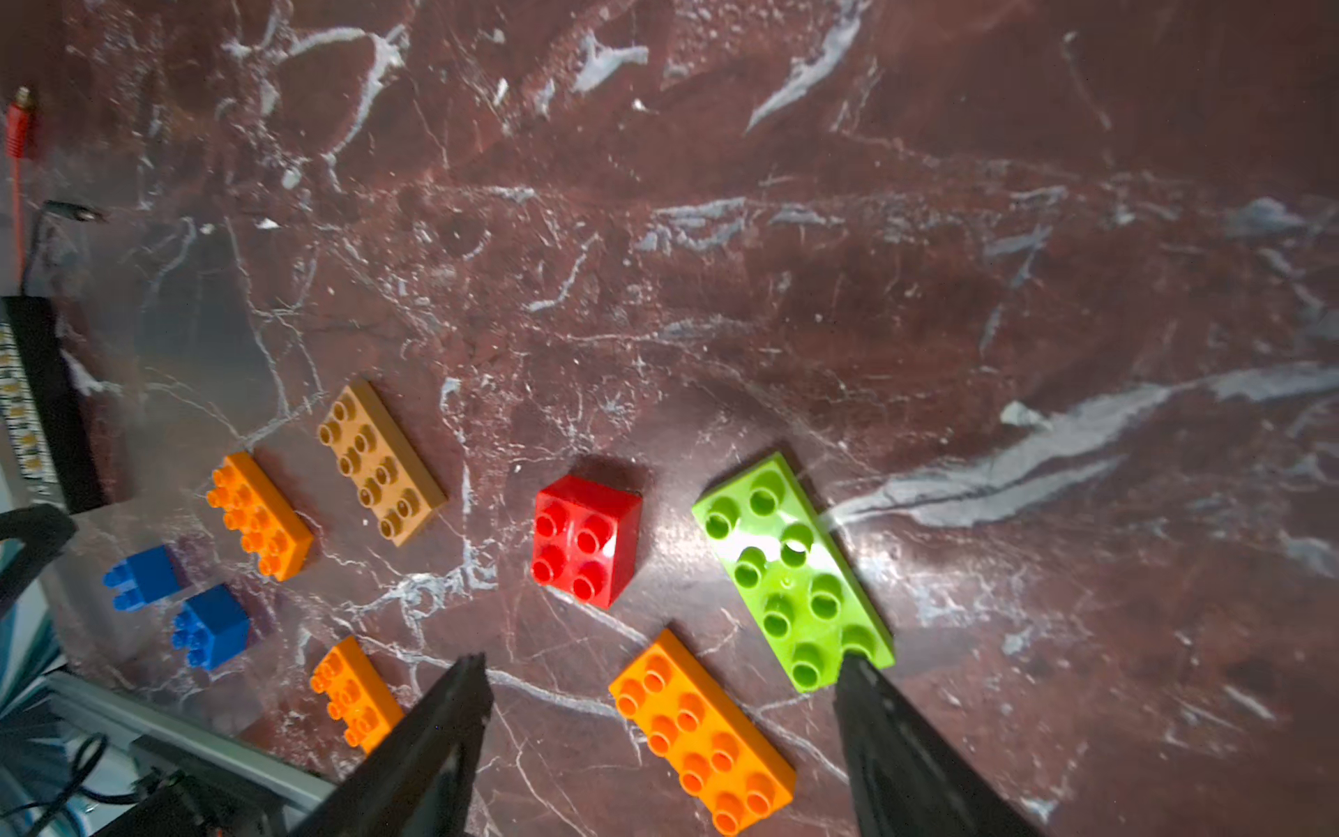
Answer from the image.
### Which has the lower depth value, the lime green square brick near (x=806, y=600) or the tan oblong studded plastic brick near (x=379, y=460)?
the lime green square brick

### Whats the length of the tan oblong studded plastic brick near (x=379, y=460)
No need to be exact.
6 cm

